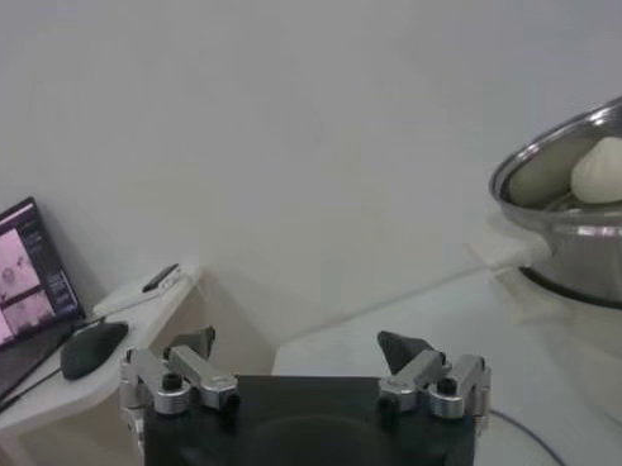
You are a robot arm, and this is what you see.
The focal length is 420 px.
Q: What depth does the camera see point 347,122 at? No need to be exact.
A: ~657 mm.
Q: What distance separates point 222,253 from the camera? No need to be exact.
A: ~746 mm.
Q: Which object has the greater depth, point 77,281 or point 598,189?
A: Point 77,281.
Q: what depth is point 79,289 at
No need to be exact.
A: ~800 mm.
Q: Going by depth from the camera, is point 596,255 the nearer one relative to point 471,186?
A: Yes.
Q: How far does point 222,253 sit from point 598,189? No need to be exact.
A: ~552 mm.
